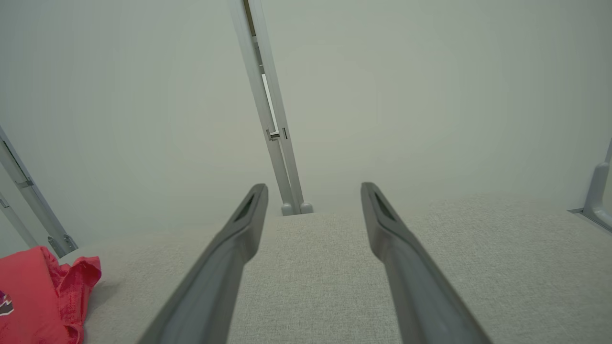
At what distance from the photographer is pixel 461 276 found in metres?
0.284

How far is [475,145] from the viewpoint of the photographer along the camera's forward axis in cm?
68.7

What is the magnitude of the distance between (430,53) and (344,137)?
314mm

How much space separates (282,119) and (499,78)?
60.7 cm

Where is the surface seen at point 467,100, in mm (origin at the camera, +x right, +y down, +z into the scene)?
(447, -201, 643)

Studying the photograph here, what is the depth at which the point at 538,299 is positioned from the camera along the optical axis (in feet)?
0.788

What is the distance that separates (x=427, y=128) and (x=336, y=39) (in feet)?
1.178

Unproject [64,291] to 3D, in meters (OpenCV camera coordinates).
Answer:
(-0.347, 0.170, 0.317)

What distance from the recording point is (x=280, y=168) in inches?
30.71

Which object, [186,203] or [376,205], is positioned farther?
[186,203]

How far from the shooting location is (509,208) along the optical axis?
397mm

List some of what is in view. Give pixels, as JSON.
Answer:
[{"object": "garment", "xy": [43, 295]}]

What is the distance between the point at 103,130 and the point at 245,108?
1.689 feet

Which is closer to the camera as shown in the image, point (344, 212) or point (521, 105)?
point (344, 212)

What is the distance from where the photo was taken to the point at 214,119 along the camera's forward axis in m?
0.737

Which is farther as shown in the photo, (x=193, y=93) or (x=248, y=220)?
(x=193, y=93)

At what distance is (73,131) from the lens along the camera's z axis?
2.607 feet

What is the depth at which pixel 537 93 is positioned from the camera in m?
0.619
